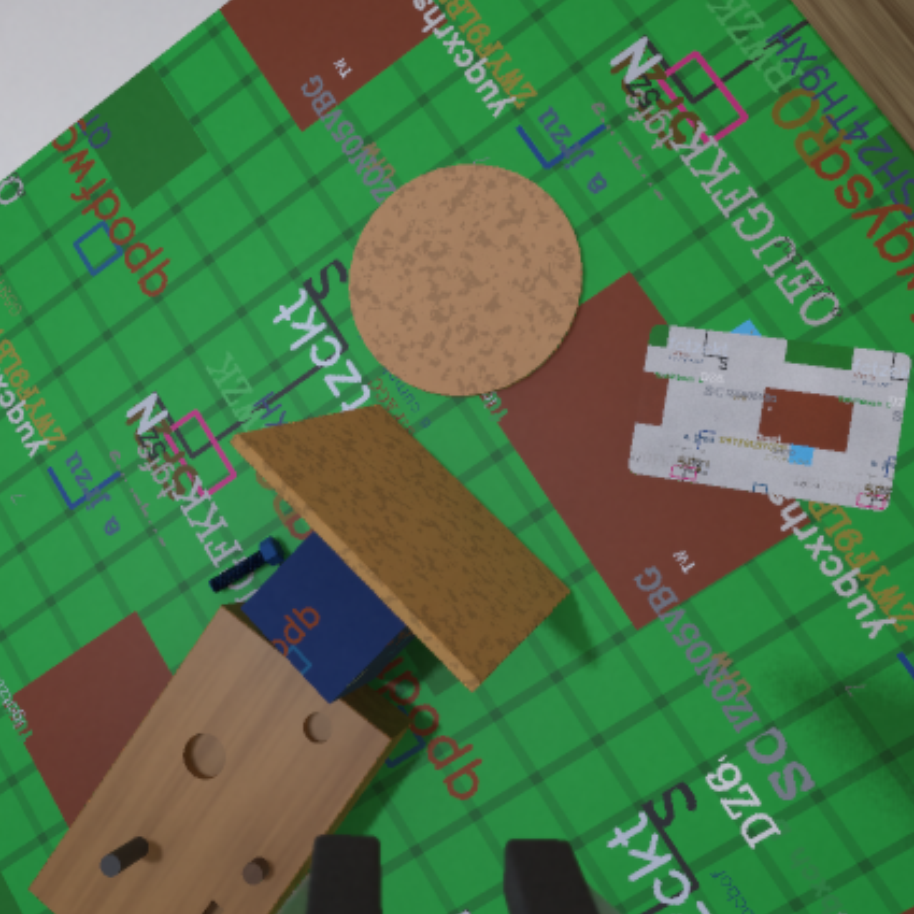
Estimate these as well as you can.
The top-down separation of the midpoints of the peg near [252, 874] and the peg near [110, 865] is 0.04 metres.
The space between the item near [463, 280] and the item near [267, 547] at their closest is 0.08 metres.
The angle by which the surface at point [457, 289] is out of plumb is 90°.
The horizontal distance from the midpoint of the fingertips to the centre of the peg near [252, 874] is 0.12 metres.
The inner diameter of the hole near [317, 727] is 0.01 metres.
